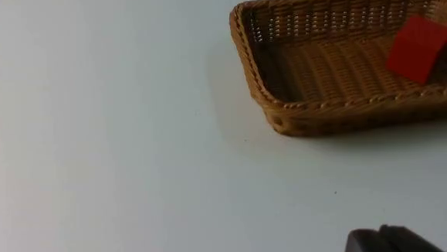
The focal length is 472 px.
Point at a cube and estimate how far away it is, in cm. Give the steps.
Location: (416, 49)
Edges: (406, 77), (428, 20)
Size in the image = √((428 − 406)² + (77 − 20)²) = 61 px
Physical size ≈ 7.1 cm
Distance = focal length × physical size / size in the image = 472 × 7.1 / 61 = 54.9 cm
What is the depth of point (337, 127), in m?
0.504
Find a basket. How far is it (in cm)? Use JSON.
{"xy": [324, 63], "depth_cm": 59.0}
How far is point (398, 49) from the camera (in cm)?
55.7
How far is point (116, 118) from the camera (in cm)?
54.7
